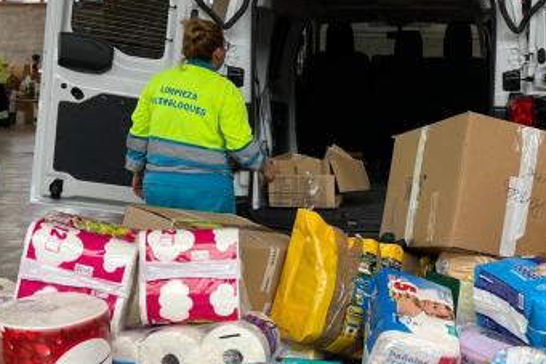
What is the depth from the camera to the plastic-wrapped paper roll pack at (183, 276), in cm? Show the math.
Edges: (137, 276), (241, 276)
Actual size across the view ≈ 26.3 cm
Size in pixels = 241 - 137 = 104 px
Focal length ≈ 920 px
Distance from the camera = focal length * actual size / size in pixels = 920 * 26.3 / 104 = 232.7 cm
